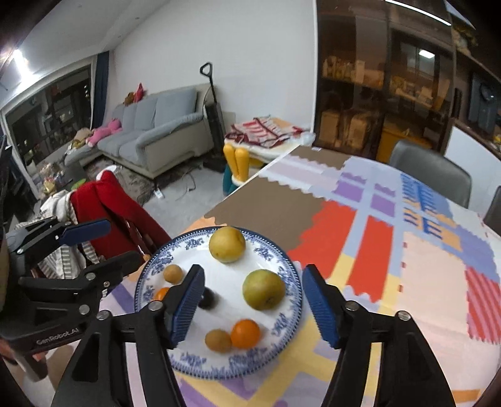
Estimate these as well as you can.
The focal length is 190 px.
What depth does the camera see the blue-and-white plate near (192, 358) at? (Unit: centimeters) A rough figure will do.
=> It's 16 centimeters away.
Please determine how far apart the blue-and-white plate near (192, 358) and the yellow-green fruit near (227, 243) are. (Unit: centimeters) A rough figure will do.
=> Close to 15 centimeters.
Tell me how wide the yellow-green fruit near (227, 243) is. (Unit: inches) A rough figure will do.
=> About 2 inches.
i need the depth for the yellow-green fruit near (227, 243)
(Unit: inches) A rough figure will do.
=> Roughly 10 inches.
